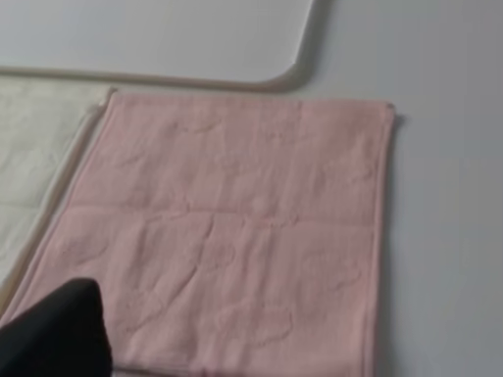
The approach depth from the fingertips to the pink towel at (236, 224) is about 26.3 centimetres.
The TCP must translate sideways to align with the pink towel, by 5.0 centimetres left.
